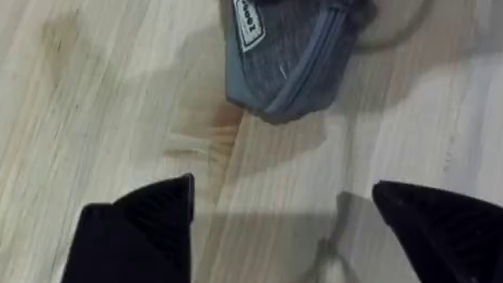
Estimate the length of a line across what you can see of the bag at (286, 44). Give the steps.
Physical size ≈ 8.1 cm
Opposite edges: (225, 44), (353, 44)
Apparent size = 353 − 225 = 128 px
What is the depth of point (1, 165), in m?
0.287
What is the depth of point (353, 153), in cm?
27.2
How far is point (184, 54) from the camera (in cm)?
29.5
